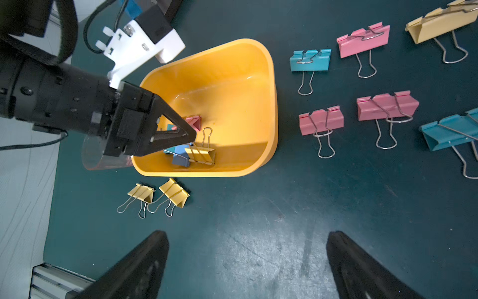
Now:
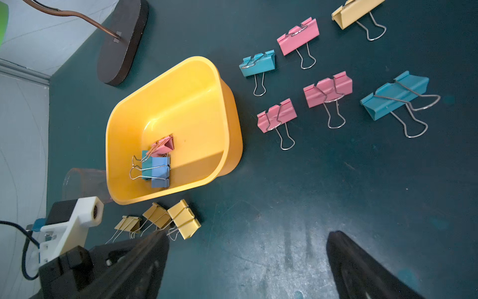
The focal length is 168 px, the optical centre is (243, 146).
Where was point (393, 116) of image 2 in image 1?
[454, 151]
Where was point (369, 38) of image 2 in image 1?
[445, 60]
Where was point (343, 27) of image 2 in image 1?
[417, 41]
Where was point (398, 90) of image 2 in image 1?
[469, 125]
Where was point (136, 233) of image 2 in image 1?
[150, 204]
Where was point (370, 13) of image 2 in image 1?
[452, 33]
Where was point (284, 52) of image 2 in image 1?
[342, 55]
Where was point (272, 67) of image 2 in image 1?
[325, 68]
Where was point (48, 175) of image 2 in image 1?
hidden
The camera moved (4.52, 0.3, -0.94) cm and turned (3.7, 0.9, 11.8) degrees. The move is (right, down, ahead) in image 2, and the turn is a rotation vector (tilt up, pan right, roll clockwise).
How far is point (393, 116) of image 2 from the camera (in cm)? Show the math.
Match in image 1: (454, 151)
Lens distortion: small
Without the rotation = (454, 151) rotated by (-3.7, -0.9, -11.8) degrees = (444, 120)
Disparity in x = 444 − 393 = 51 px
Pixels from centre = 444 − 243 = 201 px
Depth = (focal length × move right − pixels from centre × move ahead) / disparity = (168 × 4.52 − 201 × (-0.94)) / 51 = (759.36 − (-188.94)) / 51 = 948.3 / 51 = 18.6 cm
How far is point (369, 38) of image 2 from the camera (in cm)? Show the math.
Match in image 1: (445, 60)
Lens distortion: small, but non-square pixels can throw off triangulation
Estimated depth ≈ 20.7 cm
